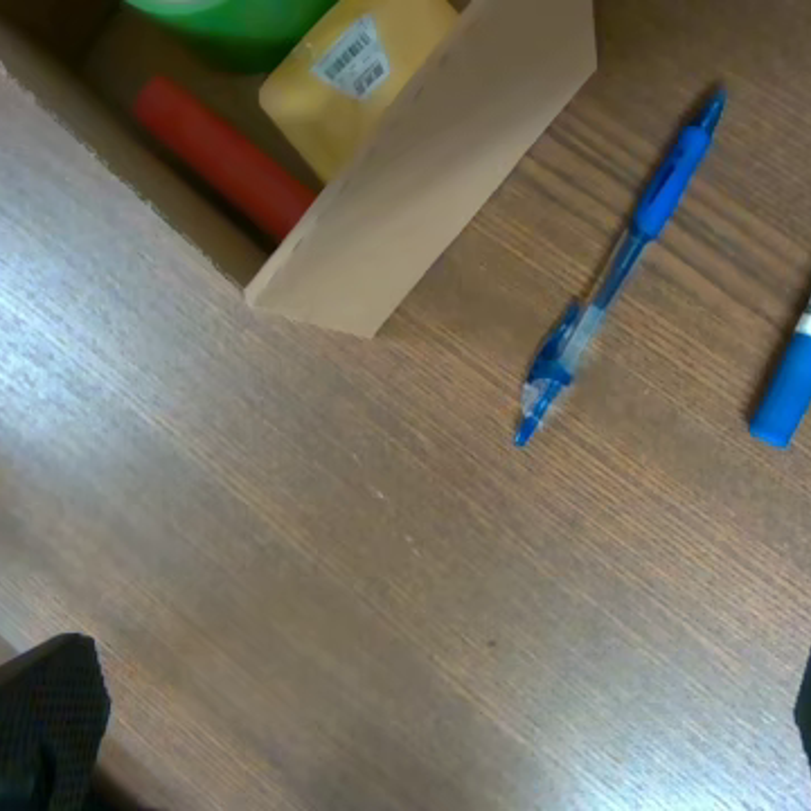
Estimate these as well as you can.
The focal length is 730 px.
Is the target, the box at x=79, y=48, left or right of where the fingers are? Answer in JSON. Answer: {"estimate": "left"}
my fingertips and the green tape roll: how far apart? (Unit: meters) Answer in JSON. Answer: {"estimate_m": 0.259}
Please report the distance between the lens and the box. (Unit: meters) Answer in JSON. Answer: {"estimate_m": 0.318}
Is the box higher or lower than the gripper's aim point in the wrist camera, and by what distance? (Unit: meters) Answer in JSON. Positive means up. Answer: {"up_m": 0.081}
